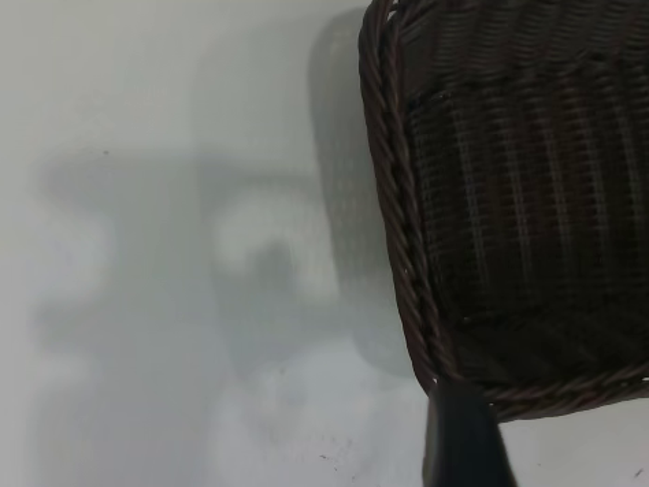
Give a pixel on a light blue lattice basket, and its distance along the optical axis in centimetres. The camera can't see the light blue lattice basket from here.
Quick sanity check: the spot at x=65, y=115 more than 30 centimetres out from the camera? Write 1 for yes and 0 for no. 1
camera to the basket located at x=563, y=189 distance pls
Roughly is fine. The basket located at x=563, y=189 sits about 46 centimetres away.
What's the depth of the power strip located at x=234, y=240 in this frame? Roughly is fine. I can't see the power strip here.
